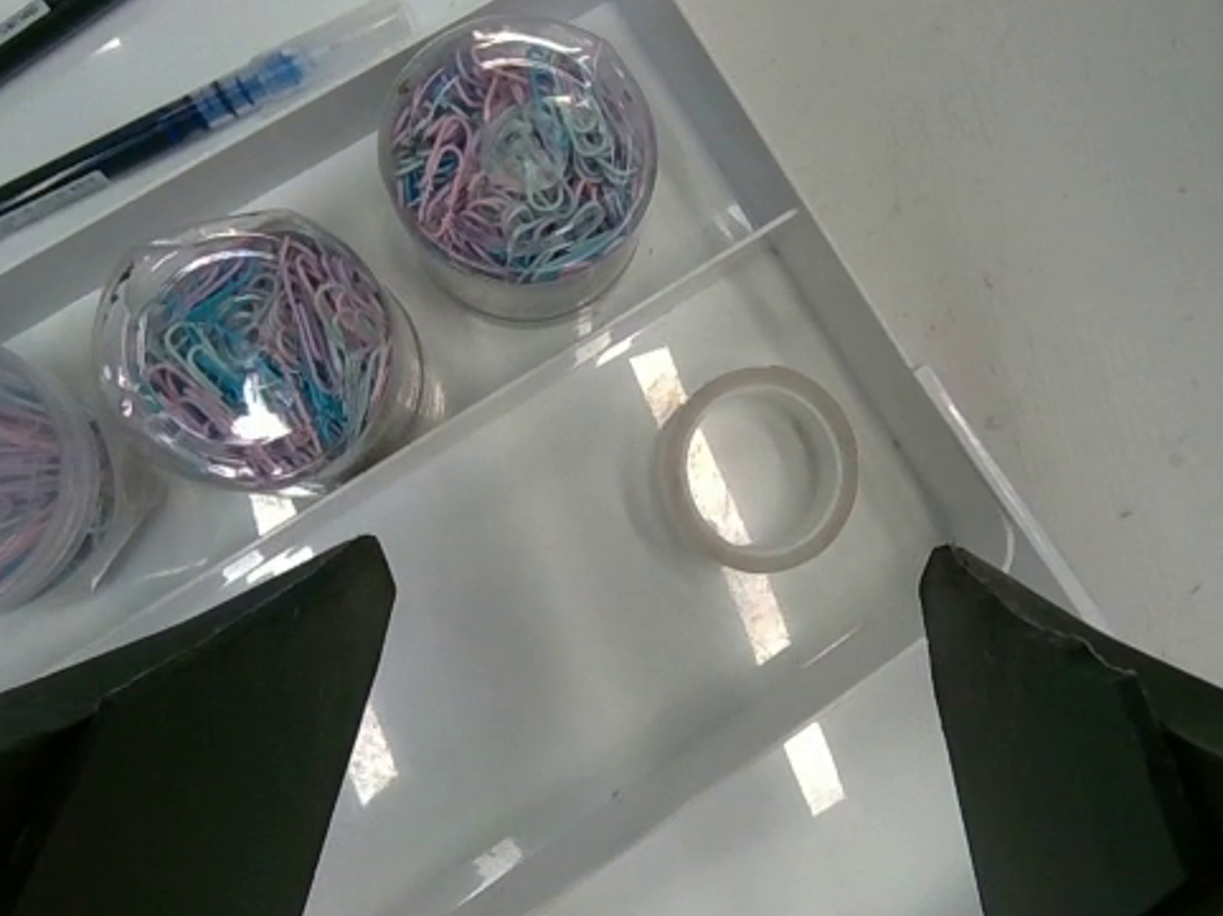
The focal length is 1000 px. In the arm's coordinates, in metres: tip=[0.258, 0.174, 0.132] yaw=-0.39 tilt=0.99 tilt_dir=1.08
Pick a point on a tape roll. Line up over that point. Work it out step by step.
Tape roll: at (754, 470)
Spot straight below the gripper: (607, 562)
Gap right in the image ~ 0.038 m
Gap up in the image ~ 0.025 m
Image right, in the arm's axes = (cos(yaw), sin(yaw)) = (cos(-0.39), sin(-0.39)) = (0.925, -0.380)
Image up, in the arm's axes = (-sin(yaw), cos(yaw)) = (0.380, 0.925)
Move = gap right * image right + gap up * image up = 0.038 * (0.925, -0.380) + 0.025 * (0.380, 0.925) = (0.045, 0.009) m
Goal = tip + move = (0.258, 0.174) + (0.045, 0.009) = (0.303, 0.183) m
Length of the move = sqrt(0.045**2 + 0.009**2) = 0.046 m
Lined up before the move (within 0.02 m)? 0.046 >= 0.02, so no
